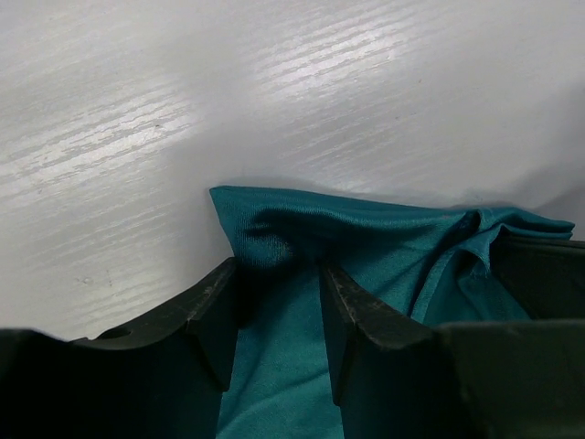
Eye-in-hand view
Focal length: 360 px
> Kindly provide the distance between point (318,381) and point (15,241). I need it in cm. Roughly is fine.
14
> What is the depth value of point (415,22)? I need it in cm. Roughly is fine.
14
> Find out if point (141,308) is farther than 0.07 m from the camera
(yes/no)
Yes
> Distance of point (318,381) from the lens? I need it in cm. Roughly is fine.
18
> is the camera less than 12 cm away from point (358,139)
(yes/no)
No
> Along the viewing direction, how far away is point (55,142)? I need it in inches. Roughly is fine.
5
